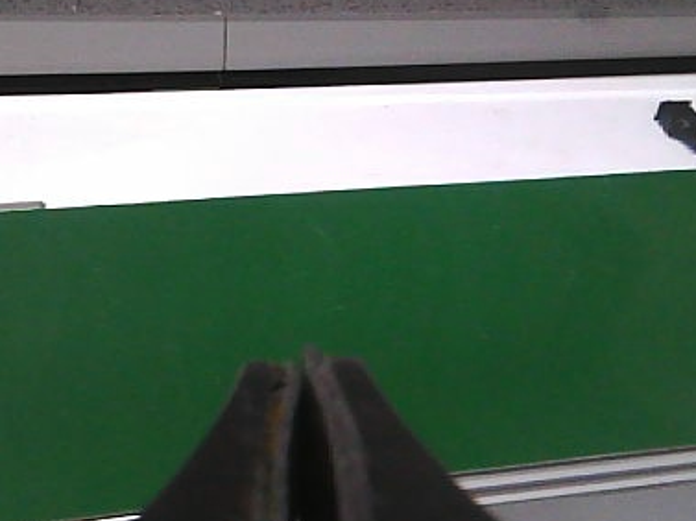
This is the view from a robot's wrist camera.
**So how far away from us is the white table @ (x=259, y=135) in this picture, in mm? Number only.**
552

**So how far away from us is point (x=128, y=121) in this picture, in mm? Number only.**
547

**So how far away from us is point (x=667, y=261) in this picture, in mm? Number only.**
413

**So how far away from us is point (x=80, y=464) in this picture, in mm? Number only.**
309

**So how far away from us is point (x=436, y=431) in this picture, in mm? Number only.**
336

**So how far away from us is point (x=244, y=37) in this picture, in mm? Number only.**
565

